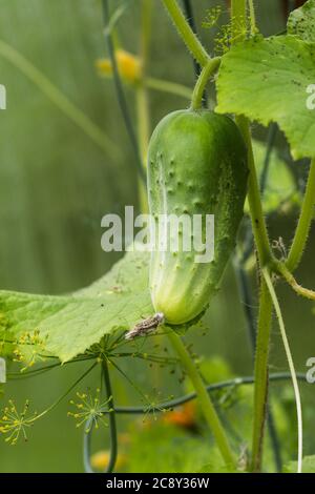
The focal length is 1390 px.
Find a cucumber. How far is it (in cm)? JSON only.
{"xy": [194, 189], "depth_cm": 66.7}
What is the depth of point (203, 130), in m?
0.666
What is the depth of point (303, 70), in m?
0.657
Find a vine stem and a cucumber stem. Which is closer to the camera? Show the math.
Vine stem: at (290, 363), depth ≈ 66.8 cm
Cucumber stem: at (204, 399), depth ≈ 76.7 cm
Depths: 66.8 < 76.7
Closer to the camera: vine stem
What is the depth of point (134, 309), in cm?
69.0
